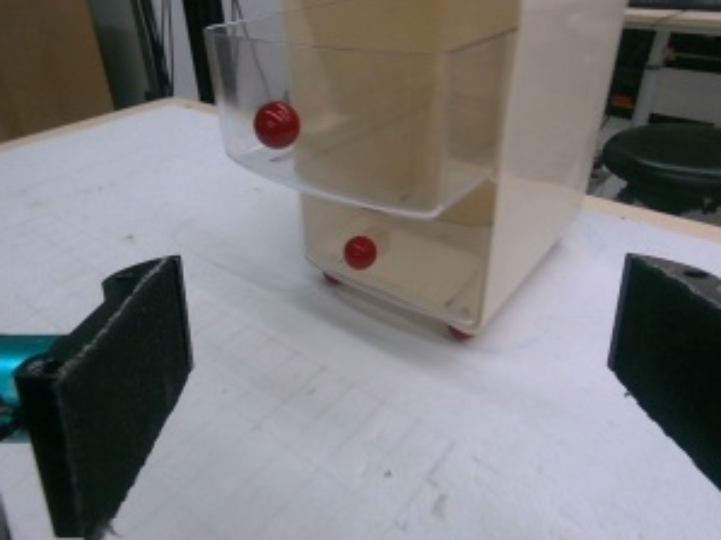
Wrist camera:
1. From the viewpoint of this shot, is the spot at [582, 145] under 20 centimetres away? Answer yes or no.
No
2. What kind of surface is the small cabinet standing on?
It is standing on a white tabletop with some faint marks on it.
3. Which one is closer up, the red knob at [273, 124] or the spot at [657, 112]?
The red knob at [273, 124]
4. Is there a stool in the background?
Yes, a dark stool is visible in the background on the right.
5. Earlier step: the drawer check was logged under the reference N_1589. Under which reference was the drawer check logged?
The drawer check was logged under the reference N_1589.
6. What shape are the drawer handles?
Round, like small balls
